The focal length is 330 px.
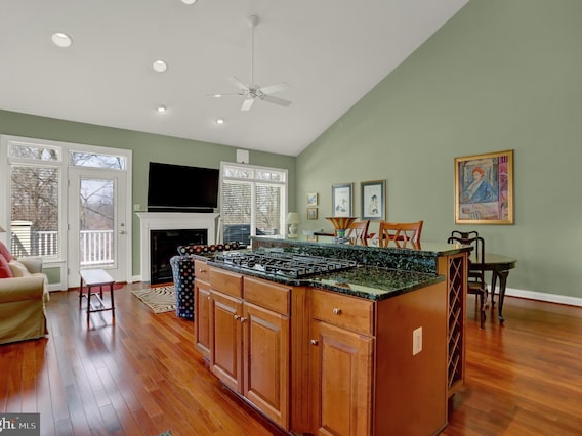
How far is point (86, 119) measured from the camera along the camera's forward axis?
217 inches

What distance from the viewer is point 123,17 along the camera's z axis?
12.9ft

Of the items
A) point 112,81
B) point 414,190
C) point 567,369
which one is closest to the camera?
point 567,369

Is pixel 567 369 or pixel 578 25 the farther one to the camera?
pixel 578 25

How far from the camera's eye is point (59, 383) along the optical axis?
2.51 m

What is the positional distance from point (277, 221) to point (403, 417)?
22.3 ft

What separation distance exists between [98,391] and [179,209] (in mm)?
4505

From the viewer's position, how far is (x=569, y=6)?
4229 millimetres

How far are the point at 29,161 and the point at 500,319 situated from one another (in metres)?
6.94

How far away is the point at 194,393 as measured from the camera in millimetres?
2352

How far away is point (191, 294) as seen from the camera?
402cm

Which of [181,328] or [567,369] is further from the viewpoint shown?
[181,328]

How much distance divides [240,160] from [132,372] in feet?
17.8

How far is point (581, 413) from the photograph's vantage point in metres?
2.03

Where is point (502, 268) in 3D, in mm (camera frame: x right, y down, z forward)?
(2390, 572, 3643)

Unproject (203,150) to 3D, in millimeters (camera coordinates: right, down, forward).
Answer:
(-1842, -1417, 6936)

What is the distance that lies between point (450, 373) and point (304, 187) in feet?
21.1

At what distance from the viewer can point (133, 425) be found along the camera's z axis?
200cm

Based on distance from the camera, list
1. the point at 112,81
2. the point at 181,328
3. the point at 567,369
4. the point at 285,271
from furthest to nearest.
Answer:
the point at 112,81 > the point at 181,328 > the point at 567,369 > the point at 285,271

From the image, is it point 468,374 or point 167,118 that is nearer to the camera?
point 468,374

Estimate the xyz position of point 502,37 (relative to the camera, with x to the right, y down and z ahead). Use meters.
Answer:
(3.12, -2.67, 4.76)

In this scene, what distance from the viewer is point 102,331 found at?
361 cm

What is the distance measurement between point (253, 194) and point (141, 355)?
201 inches
